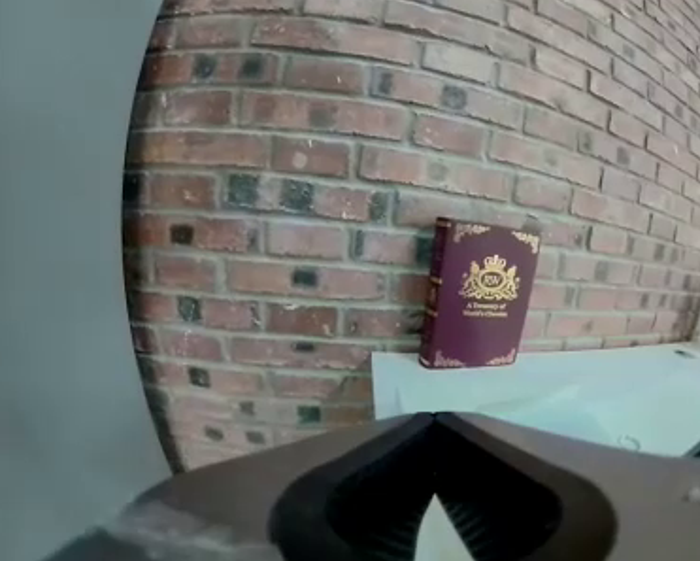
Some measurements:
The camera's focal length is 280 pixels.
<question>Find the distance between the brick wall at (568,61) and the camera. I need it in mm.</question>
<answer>311</answer>
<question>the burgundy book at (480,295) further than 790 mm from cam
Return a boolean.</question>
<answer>False</answer>
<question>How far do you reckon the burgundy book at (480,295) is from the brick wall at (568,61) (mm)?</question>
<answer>443</answer>
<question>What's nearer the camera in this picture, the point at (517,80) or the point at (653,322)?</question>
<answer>point at (517,80)</answer>
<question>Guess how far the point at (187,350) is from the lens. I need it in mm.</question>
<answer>449</answer>
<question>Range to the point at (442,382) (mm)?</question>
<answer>364</answer>
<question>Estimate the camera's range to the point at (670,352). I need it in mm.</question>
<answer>387</answer>
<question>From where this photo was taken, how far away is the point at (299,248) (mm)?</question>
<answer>407</answer>
